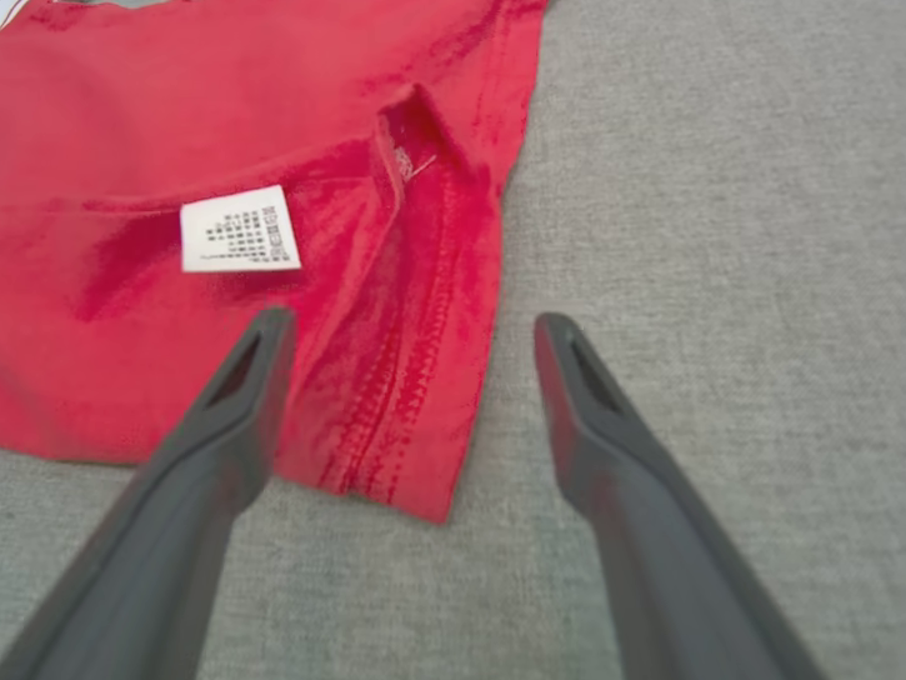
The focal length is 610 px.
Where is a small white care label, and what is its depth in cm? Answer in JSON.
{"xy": [238, 239], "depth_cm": 15.5}
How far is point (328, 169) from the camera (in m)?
0.171
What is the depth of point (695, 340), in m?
0.139
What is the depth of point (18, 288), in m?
0.180
